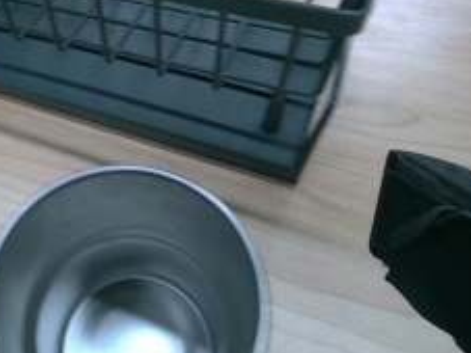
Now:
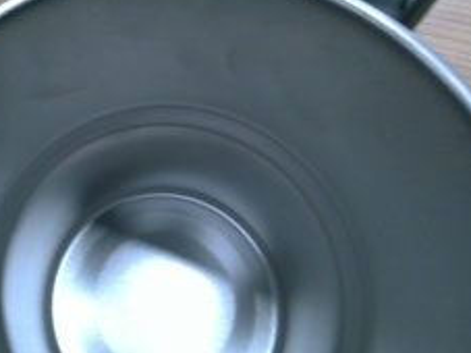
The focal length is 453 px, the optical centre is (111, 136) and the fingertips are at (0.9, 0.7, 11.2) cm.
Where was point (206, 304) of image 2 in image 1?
[165, 352]
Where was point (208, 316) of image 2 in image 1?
out of view
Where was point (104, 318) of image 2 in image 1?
out of view
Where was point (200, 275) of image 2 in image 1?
[161, 333]
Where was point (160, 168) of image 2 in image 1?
[133, 260]
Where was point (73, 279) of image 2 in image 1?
[78, 335]
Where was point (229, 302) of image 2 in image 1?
[180, 351]
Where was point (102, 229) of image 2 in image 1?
[97, 301]
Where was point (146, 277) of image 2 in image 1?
[126, 334]
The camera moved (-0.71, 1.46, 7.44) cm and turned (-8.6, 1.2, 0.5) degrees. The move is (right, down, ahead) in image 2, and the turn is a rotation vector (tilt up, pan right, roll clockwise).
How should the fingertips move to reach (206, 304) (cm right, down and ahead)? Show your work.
Match in image 1: (165, 352)
Lens distortion: small
With the camera's turn undone = (165, 352) rotated by (8.6, -1.2, -0.5) degrees = (154, 273)
Disparity in x = 154 − 206 = -52 px
Pixels from centre = 154 − 111 = 43 px
Depth = (focal length × move right − pixels from centre × move ahead) / disparity = (453 × (-0.71) − 43 × 7.44) / (-52) = (-321.63 − 319.92) / (-52) = -641.55 / (-52) = 12.3 cm
Right of the camera = (x − centre x) × depth / focal length = (206 − 111) × 12.3 / 453 = 2.6 cm
Down from the camera = (y − centre y) × depth / focal length = (304 − 136) × 12.3 / 453 = 4.6 cm
From the fingertips = (right, down, depth) − fingertips = (2.6, 4.6, 12.3) − (0.9, 0.7, 11.2) = (1.7, 3.9, 1.1) cm
Would the fingertips close on that exact spot? no
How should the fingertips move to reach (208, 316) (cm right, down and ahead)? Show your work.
Match in image 1: out of view, so can't triangulate
Depth ≈ 11.7 cm
Right of the camera = (x − centre x) × depth / focal length = (208 − 111) × 11.7 / 453 = 2.5 cm
Down from the camera = (y − centre y) × depth / focal length = (316 − 136) × 11.7 / 453 = 4.6 cm
From the fingertips = (right, down, depth) − fingertips = (2.5, 4.6, 11.7) − (0.9, 0.7, 11.2) = (1.6, 3.9, 0.5) cm
Would the fingertips close on that exact spot? no
